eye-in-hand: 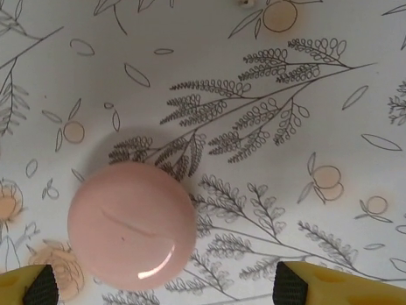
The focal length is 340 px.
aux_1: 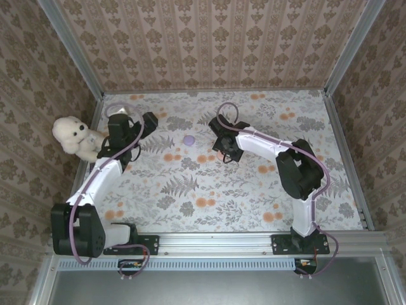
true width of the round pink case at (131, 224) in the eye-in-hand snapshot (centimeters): 4.8
